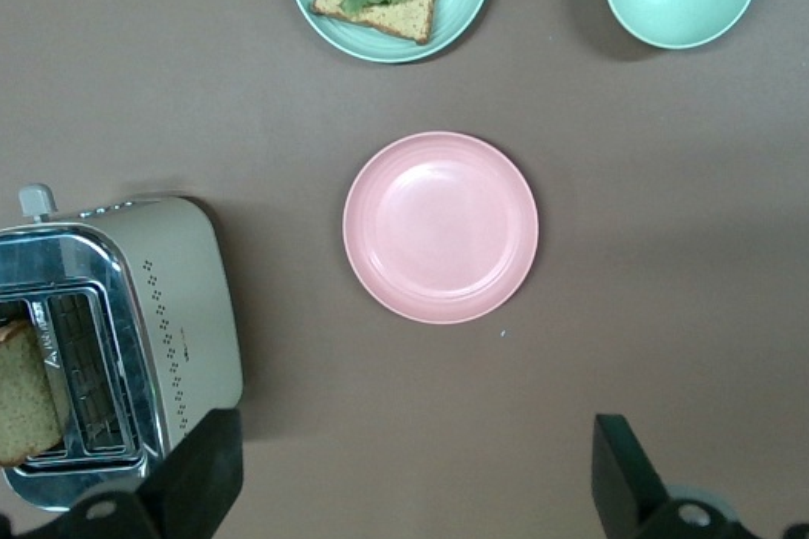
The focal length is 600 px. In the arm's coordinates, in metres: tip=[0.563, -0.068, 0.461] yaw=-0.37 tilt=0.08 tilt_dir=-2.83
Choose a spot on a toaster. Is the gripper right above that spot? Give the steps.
Toaster: at (118, 284)
Where the gripper would land: (473, 220)
Gap right in the image ~ -0.278 m
Gap up in the image ~ -0.025 m
Image right, in the arm's axes = (cos(yaw), sin(yaw)) = (cos(-0.37), sin(-0.37)) = (0.932, -0.362)
Image up, in the arm's axes = (-sin(yaw), cos(yaw)) = (0.362, 0.932)
Move = gap right * image right + gap up * image up = -0.278 * (0.932, -0.362) + (-0.025) * (0.362, 0.932) = (-0.268, 0.077) m
Goal = tip + move = (0.563, -0.068) + (-0.268, 0.077) = (0.295, 0.009) m
Length of the move = sqrt((-0.268)**2 + 0.077**2) = 0.279 m
Lined up (within 0.02 m)? 0.279 >= 0.02, so no
